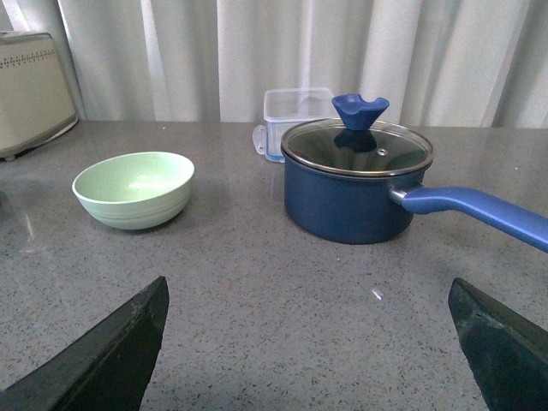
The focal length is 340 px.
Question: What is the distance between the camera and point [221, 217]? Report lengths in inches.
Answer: 16.7

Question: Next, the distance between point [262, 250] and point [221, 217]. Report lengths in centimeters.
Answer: 8.5

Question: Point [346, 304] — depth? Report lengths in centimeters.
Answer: 30.1

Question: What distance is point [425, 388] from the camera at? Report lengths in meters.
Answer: 0.235

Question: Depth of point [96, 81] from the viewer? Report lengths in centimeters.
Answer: 73.4

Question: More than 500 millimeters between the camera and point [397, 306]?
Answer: no

